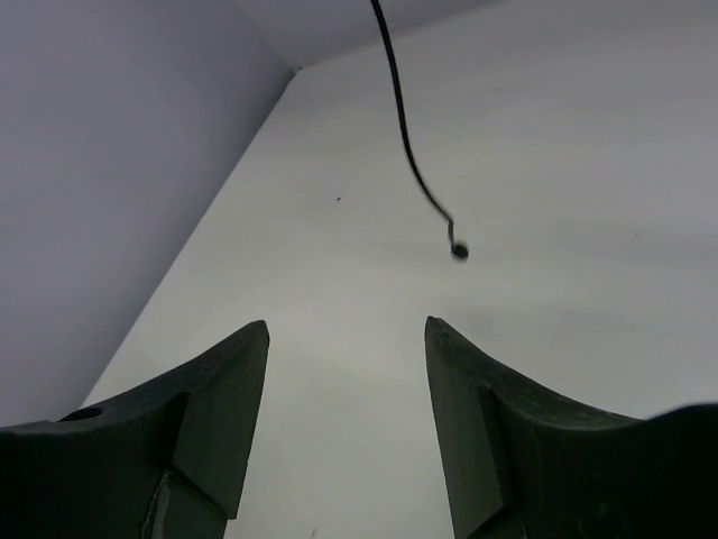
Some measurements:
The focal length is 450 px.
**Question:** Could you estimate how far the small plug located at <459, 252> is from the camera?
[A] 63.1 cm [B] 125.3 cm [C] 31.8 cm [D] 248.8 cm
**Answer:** C

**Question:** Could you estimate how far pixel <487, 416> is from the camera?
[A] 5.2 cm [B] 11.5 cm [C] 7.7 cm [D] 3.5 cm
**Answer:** C

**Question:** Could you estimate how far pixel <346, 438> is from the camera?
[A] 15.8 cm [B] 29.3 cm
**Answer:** B

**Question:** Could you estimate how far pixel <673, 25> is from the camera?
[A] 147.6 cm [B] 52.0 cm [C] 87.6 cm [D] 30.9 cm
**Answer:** D

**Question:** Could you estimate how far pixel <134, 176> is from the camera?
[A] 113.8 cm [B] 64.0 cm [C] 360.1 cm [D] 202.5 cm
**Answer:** B

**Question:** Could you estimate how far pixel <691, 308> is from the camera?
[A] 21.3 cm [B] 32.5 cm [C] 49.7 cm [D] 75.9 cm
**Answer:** A

